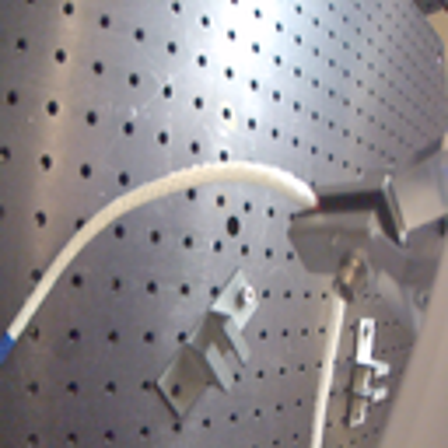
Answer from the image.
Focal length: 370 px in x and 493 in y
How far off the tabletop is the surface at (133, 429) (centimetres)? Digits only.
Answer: 0.0
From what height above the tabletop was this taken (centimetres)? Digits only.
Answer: 21.0
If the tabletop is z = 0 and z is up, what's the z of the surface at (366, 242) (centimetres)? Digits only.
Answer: 15.2
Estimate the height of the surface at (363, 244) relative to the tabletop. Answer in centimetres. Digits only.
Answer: 15.1
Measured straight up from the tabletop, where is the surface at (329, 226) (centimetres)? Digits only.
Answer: 13.8
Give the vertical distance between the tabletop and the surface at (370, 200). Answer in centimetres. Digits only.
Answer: 14.5
